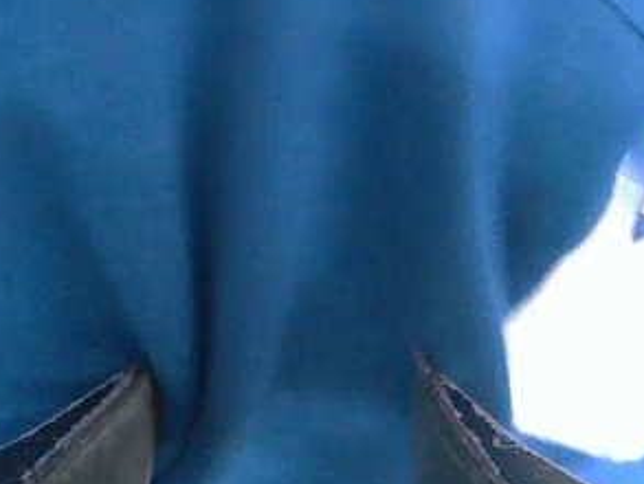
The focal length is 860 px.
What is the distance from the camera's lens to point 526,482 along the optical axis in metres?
0.094

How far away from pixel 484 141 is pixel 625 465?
10.1 centimetres

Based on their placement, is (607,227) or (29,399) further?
(607,227)

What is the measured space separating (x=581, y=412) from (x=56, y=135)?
0.127m

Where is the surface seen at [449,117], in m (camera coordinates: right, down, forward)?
(0.020, -0.020, 0.139)

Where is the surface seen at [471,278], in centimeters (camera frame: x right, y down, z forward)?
(2.6, 0.7, 15.2)

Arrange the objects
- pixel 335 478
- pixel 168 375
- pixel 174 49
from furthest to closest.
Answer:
pixel 335 478 > pixel 168 375 > pixel 174 49

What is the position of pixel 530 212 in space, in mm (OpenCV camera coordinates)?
(37, -5, 155)

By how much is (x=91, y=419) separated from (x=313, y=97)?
0.058 meters

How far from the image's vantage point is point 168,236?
0.447ft

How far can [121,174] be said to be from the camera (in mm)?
130

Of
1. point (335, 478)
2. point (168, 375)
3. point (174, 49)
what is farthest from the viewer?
point (335, 478)

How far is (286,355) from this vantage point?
0.153 m

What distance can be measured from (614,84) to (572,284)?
42 millimetres

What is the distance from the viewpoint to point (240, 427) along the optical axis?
15.6 centimetres

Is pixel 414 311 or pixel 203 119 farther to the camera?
pixel 414 311

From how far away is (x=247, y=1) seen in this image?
123 mm

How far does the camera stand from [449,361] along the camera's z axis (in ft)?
0.519

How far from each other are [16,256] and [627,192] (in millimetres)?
108

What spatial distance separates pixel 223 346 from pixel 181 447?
24 millimetres

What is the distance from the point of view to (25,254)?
0.132m

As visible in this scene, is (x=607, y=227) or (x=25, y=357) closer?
(x=25, y=357)

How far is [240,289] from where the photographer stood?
0.144 m
